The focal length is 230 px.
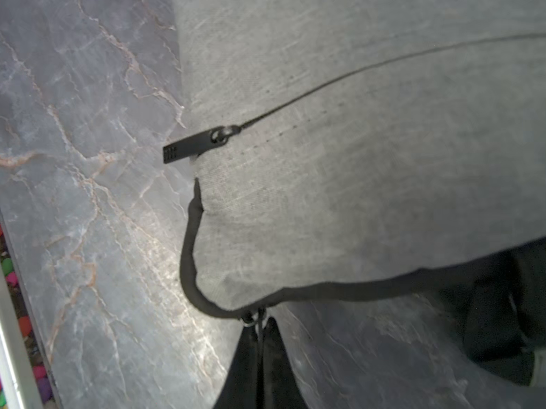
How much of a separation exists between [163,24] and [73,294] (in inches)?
7.79

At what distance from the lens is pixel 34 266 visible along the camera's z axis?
0.145 m

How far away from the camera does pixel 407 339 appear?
5.31 inches

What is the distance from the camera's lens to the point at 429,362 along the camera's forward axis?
5.22 inches

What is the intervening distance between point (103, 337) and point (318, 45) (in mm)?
187

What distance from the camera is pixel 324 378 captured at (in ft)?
0.431

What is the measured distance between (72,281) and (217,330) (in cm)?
10.1

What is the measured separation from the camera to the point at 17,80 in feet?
0.571

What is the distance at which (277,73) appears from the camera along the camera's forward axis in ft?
0.305

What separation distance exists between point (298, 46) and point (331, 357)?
144 millimetres

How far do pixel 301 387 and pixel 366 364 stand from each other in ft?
0.122

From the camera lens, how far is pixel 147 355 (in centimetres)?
13.5

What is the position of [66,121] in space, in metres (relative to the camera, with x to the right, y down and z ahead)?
(-0.158, -0.059, 0.166)

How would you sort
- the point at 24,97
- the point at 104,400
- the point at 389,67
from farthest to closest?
the point at 24,97, the point at 104,400, the point at 389,67

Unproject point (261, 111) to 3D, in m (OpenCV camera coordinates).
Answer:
(-0.005, -0.034, 0.092)

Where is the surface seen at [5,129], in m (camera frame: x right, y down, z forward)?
(-0.209, -0.055, 0.166)

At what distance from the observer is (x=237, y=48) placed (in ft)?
0.329

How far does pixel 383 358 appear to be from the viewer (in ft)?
0.437

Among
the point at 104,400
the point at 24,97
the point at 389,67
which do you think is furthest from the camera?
the point at 24,97

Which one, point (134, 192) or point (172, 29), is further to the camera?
point (172, 29)

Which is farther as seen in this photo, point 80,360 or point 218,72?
point 80,360

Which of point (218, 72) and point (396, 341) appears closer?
point (218, 72)

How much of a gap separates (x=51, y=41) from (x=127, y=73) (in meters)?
0.080
